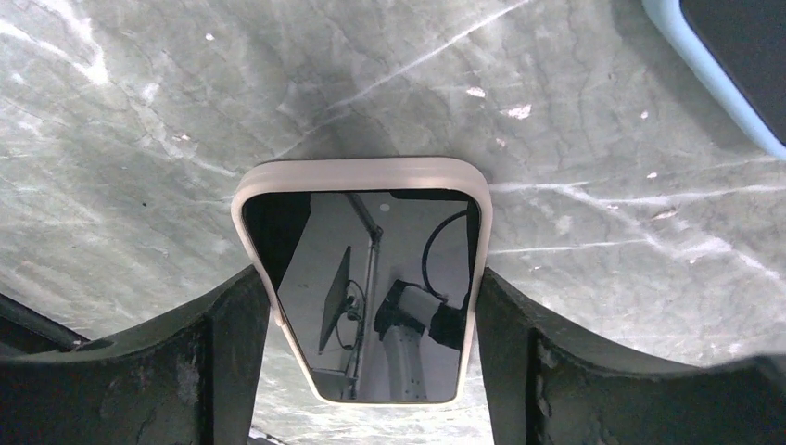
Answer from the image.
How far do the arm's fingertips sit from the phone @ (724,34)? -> 11.5 cm, roughly.
